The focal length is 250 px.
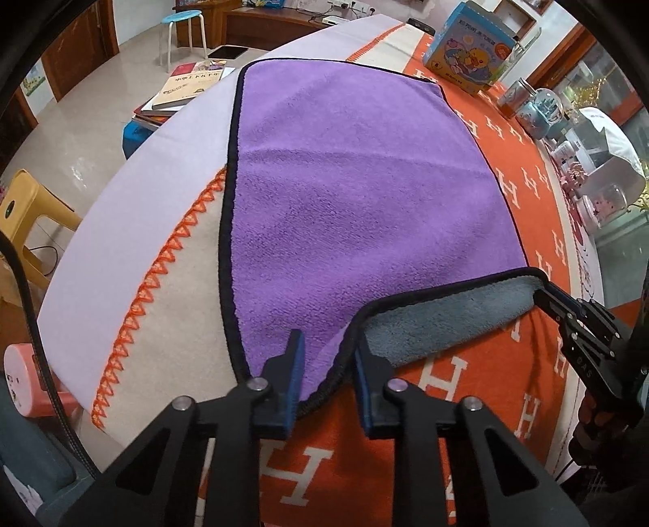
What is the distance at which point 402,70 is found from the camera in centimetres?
27.9

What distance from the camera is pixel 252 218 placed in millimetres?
142

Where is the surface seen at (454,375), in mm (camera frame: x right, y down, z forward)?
(95, 72, 150)

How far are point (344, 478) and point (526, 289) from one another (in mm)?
226

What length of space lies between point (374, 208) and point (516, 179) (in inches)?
11.26

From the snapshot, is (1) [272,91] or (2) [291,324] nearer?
(2) [291,324]

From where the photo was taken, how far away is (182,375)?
112 millimetres

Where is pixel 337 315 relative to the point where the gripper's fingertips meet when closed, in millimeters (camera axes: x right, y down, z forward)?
(8, -12, 3)

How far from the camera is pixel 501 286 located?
0.562ft

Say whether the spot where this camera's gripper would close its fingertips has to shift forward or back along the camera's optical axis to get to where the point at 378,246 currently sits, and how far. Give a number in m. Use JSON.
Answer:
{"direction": "forward", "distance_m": 0.024}

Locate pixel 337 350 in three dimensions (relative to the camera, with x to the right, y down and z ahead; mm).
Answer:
(8, 40, 125)

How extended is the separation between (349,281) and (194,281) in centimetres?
8.9

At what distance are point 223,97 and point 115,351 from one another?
0.226 metres

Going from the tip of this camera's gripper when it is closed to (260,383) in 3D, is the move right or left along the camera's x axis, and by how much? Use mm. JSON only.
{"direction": "left", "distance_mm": 21}

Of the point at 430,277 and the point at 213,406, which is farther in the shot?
the point at 430,277

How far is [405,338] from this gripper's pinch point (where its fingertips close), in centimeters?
4.9

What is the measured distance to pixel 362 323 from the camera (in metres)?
0.123

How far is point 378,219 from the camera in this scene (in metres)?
0.163

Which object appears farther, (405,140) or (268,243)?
(405,140)

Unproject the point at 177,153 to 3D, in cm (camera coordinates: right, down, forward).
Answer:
(-11.1, -9.3, 15.0)

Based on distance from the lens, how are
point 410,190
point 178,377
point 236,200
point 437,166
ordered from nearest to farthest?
point 178,377 → point 236,200 → point 410,190 → point 437,166

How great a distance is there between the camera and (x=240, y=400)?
6.7 centimetres

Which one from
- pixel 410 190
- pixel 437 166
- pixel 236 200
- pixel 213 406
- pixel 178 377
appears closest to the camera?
pixel 213 406

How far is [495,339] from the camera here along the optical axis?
16.9 centimetres

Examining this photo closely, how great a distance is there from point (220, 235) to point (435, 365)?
0.161 meters

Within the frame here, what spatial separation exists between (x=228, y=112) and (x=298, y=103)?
0.063 metres

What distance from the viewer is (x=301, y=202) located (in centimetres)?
15.3
